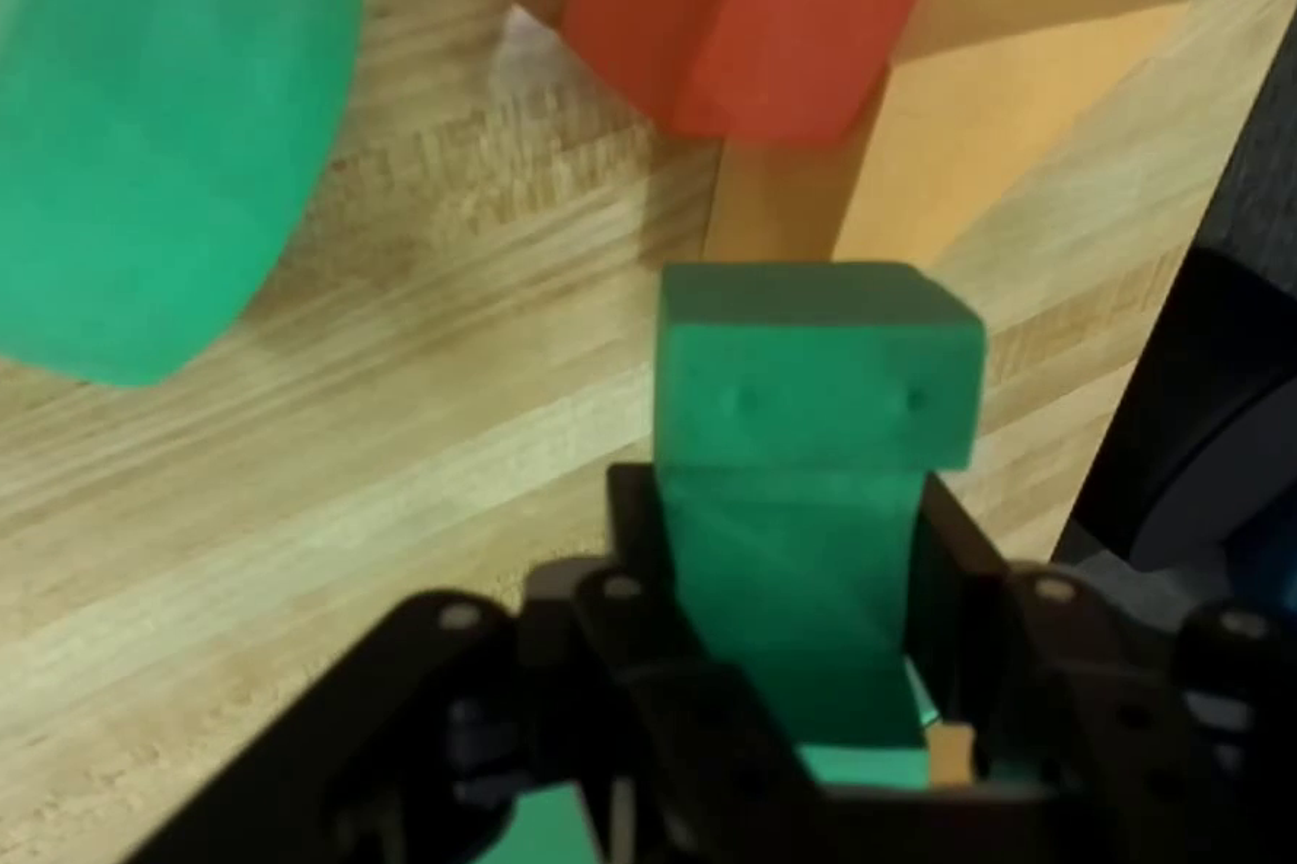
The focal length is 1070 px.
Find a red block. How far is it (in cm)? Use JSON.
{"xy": [762, 19], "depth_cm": 15.0}
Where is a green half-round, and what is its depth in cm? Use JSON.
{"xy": [101, 156], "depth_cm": 11.8}
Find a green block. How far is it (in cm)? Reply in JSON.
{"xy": [815, 397], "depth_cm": 13.6}
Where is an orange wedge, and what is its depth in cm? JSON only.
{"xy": [997, 91], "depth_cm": 18.2}
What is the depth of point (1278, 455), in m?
2.454
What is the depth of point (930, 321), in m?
0.135
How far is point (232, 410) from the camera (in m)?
0.196
